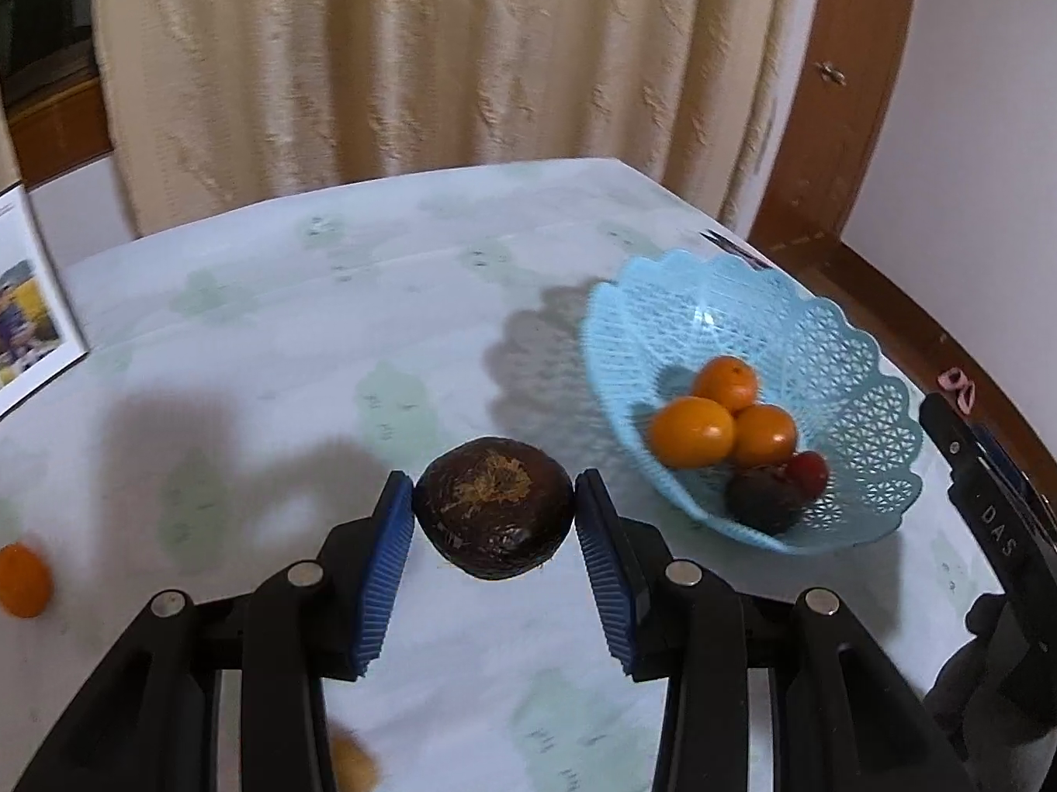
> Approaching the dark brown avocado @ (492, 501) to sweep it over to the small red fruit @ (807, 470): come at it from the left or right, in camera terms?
left
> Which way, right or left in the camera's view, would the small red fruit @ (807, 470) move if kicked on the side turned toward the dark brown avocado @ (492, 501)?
right
